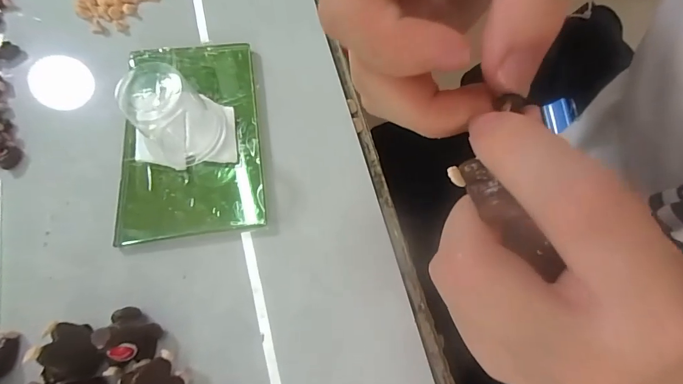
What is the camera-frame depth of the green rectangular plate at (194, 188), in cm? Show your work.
Edge pixels: (189, 47), (189, 235)
True size across the line of sight ≈ 9.3 cm
Size in pixels = 235 - 47 = 188 px
Focal length ≈ 380 px
Depth = focal length · true size / size in pixels = 380 · 9.3 / 188 = 18.8 cm
